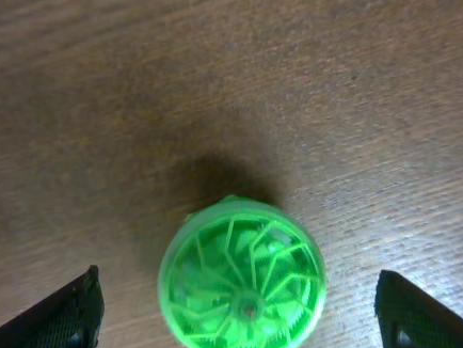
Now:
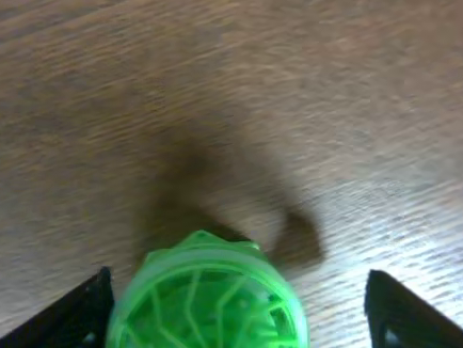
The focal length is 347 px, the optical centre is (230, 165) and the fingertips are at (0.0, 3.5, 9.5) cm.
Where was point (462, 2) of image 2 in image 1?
out of view
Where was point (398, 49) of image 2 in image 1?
[435, 50]
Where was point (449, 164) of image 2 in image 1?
out of view
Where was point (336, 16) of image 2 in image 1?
[386, 20]
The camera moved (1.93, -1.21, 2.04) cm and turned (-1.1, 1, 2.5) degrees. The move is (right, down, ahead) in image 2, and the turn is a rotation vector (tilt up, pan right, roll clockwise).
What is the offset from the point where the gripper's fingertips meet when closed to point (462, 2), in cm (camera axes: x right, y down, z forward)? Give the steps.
Match in image 1: out of view, so can't triangulate
Depth: about 10.7 cm
Right of the camera = (x - centre x) * depth / focal length = (462 - 230) * 10.7 / 347 = 7.2 cm
Down from the camera = (y - centre y) * depth / focal length = (2 - 165) * 10.7 / 347 = -5.0 cm
Offset = (right, down, depth) - fingertips = (7.2, -5.0, 10.7) - (0.0, 3.5, 9.5) = (7.2, -8.5, 1.2) cm
Between the fingers? no
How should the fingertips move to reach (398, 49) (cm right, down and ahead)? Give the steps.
Match in image 1: (435, 50)
Lens distortion: small
Corrected for the turn = (435, 50) rotated by (1.1, -1, -2.5) degrees = (423, 35)
Disparity in x = 423 - 398 = 25 px
Pixels from centre = 423 - 230 = 193 px
Depth = (focal length * move right - pixels from centre * move ahead) / disparity = (347 * 1.93 - 193 * 2.04) / 25 = (669.71 - 393.72) / 25 = 275.99 / 25 = 11.0 cm
Right of the camera = (x - centre x) * depth / focal length = (398 - 230) * 11.0 / 347 = 5.3 cm
Down from the camera = (y - centre y) * depth / focal length = (49 - 165) * 11.0 / 347 = -3.7 cm
Offset = (right, down, depth) - fingertips = (5.3, -3.7, 11.0) - (0.0, 3.5, 9.5) = (5.3, -7.2, 1.5) cm
Between the fingers? no
